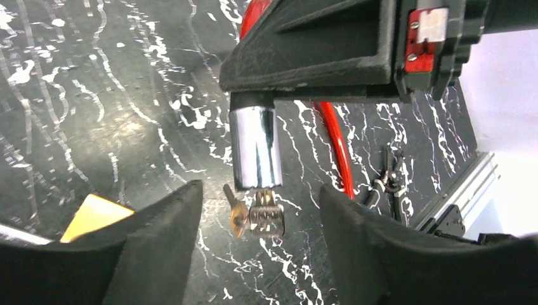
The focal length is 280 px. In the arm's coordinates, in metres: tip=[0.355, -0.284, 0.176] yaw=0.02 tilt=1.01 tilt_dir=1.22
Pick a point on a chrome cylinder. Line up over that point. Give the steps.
Chrome cylinder: pixel (252, 119)
Spot straight below the gripper: (259, 187)
Error right in the image ≈ -0.013 m
Error up in the image ≈ 0.034 m
Image right, in the arm's axes = (cos(yaw), sin(yaw)) = (cos(0.02), sin(0.02)) = (1.000, 0.020)
Image up, in the arm's axes = (-sin(yaw), cos(yaw)) = (-0.020, 1.000)
Move = error right · image right + error up · image up = -0.013 · (1.000, 0.020) + 0.034 · (-0.020, 1.000) = (-0.014, 0.034) m
Target = tip + move = (0.355, -0.284) + (-0.014, 0.034) = (0.341, -0.250) m
Length of the move = √((-0.014)² + 0.034²) = 0.037 m
Lined up already (within 0.02 m)? 0.037 ≥ 0.02, so no
